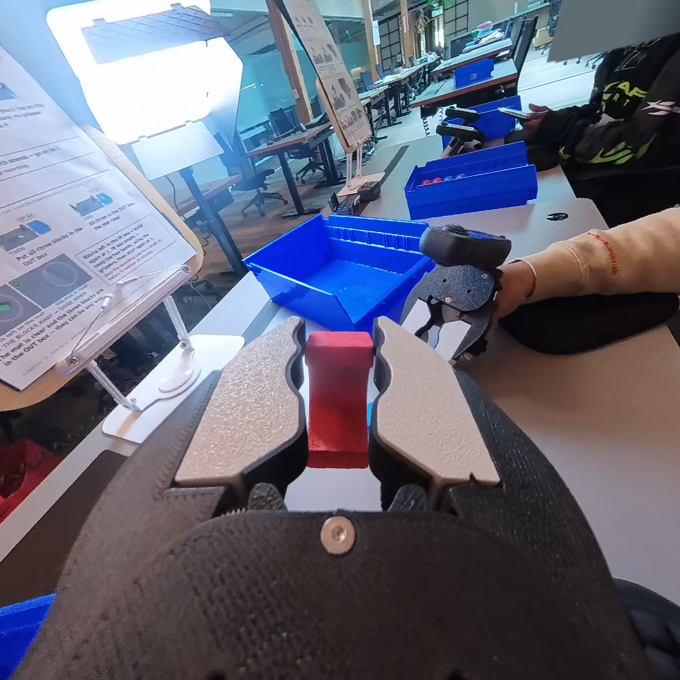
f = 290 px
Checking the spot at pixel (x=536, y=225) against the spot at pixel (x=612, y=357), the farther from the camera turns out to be the spot at pixel (x=536, y=225).
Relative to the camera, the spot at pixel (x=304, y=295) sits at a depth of 0.46 metres.
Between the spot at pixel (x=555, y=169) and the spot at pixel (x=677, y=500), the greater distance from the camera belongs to the spot at pixel (x=555, y=169).
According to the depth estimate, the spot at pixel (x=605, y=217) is 0.85 metres from the camera.
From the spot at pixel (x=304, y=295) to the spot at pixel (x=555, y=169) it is 0.85 metres.
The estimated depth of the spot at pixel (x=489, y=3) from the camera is 4.95 metres.
